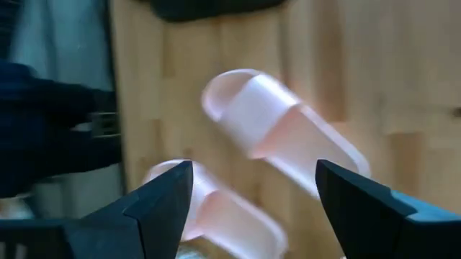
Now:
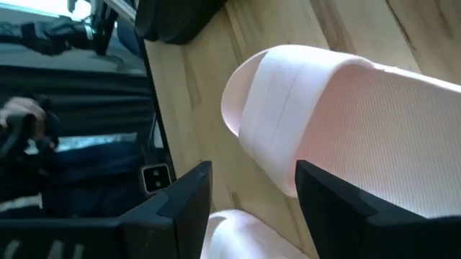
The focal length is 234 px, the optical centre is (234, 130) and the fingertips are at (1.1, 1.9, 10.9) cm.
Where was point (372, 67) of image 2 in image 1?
[303, 112]
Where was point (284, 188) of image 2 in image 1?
[249, 153]
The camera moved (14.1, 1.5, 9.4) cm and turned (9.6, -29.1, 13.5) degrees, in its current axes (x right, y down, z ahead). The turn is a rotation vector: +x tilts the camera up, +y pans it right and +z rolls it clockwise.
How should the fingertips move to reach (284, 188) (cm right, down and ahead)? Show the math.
Match in image 1: (249, 153)
Lens distortion: small
With the camera's turn undone = (249, 153) rotated by (-9.6, 29.1, -13.5) degrees = (399, 181)
Parallax in x = 399 − 284 = 115 px
Pixels from centre = 399 − 234 = 165 px
Depth = (focal length × move right − pixels from centre × move ahead) / parallax = (234 × 14.1 − 165 × 9.4) / 115 = (3299.4 − 1551) / 115 = 1748.4 / 115 = 15.2 cm
Right of the camera = (x − centre x) × depth / focal length = (284 − 234) × 15.2 / 234 = 3.2 cm
Down from the camera = (y − centre y) × depth / focal length = (188 − 130) × 15.2 / 234 = 3.8 cm
From the fingertips = (right, down, depth) − fingertips = (3.2, 3.8, 15.2) − (1.1, 1.9, 10.9) = (2.1, 1.9, 4.3) cm
Would closing now pinch that exact spot? no
